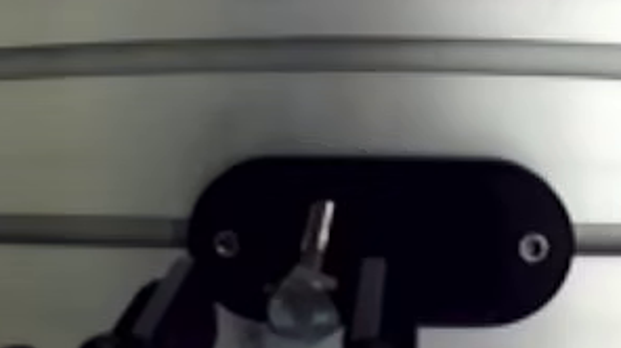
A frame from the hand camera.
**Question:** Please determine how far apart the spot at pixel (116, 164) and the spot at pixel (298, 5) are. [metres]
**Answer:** 0.069m

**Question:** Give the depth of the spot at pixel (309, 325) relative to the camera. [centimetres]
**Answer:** 17.2cm

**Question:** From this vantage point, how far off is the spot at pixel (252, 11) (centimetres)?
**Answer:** 21.6cm

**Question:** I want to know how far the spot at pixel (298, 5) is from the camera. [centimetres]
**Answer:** 21.4cm

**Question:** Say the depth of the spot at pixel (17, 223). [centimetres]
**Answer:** 24.2cm

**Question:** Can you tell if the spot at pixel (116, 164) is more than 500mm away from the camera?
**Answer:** No

